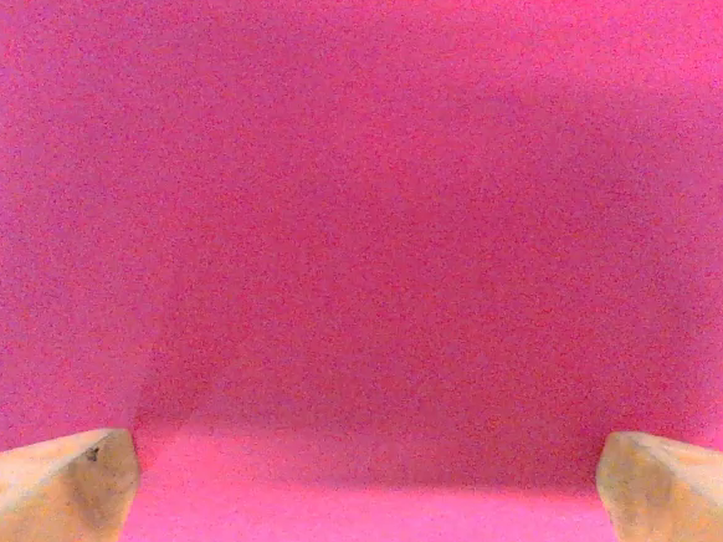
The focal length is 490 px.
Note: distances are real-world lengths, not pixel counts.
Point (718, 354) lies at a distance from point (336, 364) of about 6.7 cm.
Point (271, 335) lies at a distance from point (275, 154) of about 3.2 cm.
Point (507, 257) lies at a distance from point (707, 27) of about 4.5 cm.
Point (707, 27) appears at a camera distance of 7.3 cm.
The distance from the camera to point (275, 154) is 7.9 cm.
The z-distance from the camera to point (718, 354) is 8.4 cm.
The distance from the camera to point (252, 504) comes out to 9.9 cm.
